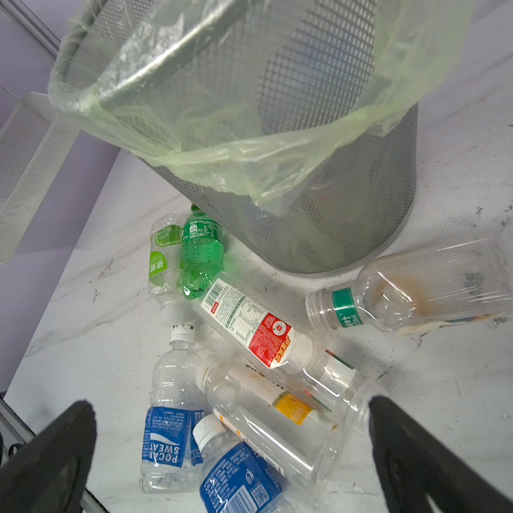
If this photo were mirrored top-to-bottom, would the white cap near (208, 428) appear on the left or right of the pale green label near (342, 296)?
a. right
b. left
b

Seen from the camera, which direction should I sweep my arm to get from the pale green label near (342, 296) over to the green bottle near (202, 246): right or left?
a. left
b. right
a

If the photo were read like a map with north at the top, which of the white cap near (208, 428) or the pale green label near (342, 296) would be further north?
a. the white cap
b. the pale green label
b

